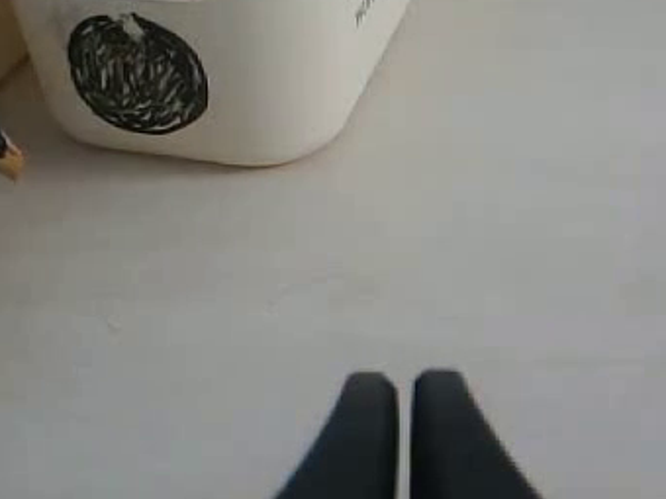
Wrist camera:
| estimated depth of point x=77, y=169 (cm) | 48.1 |
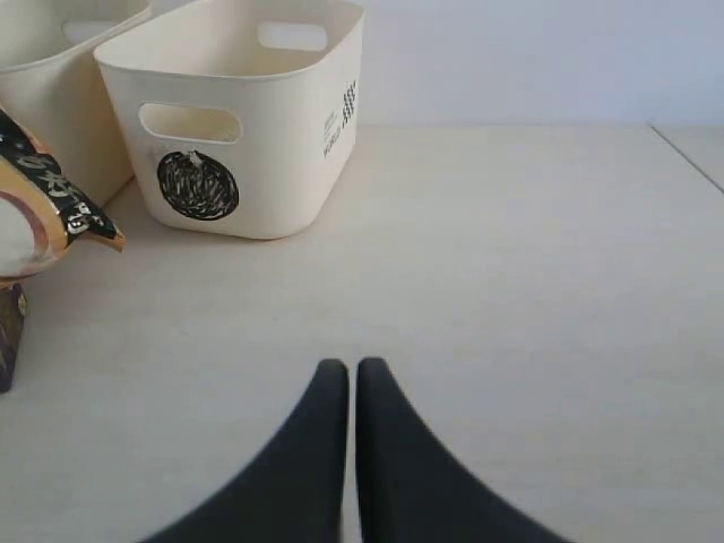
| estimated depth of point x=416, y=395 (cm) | 33.7 |
